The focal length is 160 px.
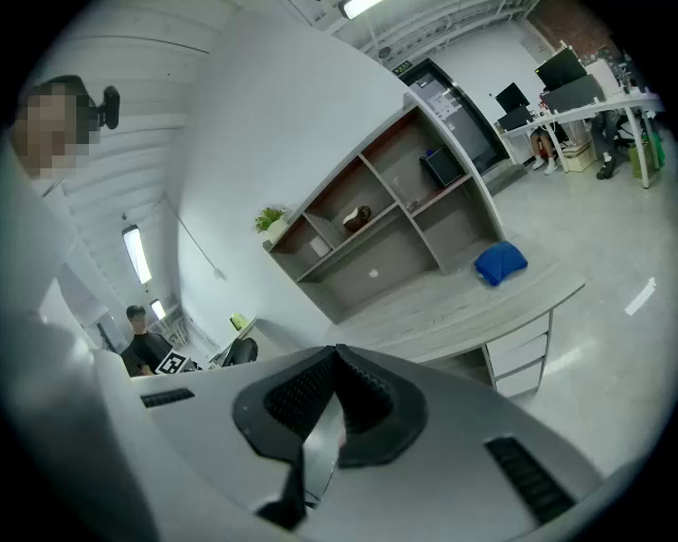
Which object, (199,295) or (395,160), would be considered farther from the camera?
(199,295)

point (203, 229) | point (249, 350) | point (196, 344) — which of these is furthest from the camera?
point (196, 344)

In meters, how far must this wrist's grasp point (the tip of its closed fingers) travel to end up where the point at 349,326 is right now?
0.715

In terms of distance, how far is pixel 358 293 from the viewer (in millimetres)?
902

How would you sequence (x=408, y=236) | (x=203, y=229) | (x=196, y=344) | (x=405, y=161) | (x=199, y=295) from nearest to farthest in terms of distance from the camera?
1. (x=405, y=161)
2. (x=408, y=236)
3. (x=203, y=229)
4. (x=199, y=295)
5. (x=196, y=344)

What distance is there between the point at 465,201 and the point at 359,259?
54.3 centimetres

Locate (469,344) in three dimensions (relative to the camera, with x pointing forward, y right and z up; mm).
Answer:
(297, 312, -177)

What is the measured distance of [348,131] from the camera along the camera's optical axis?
541 millimetres

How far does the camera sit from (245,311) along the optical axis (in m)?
1.614

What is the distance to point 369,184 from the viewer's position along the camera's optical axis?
60.9 centimetres

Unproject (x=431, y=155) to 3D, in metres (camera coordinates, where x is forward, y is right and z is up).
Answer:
(0.417, 0.308, 0.384)

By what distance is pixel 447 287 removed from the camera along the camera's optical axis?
50.7 cm

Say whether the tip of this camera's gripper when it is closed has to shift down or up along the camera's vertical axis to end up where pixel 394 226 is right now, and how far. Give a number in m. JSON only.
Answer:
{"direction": "up", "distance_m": 0.248}

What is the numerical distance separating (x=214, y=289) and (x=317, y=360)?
2.193m

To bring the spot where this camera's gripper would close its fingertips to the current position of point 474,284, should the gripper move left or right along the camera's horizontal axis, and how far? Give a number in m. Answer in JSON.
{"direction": "right", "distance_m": 0.439}

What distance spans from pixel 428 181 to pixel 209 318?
3.456 m

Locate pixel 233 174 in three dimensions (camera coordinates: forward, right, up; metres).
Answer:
(0.815, -0.667, 0.614)

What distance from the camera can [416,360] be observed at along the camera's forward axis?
37.6 cm

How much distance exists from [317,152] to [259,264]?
0.865m

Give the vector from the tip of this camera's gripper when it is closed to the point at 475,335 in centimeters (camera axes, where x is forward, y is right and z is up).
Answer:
(19.8, 34.0, -10.5)

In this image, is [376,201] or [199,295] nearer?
[376,201]

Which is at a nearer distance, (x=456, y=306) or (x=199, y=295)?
(x=456, y=306)

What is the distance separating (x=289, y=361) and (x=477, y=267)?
607 millimetres

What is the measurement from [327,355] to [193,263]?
235.7 cm

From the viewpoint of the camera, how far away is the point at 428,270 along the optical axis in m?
0.679

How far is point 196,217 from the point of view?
1158mm

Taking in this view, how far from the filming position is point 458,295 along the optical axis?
1.442 ft
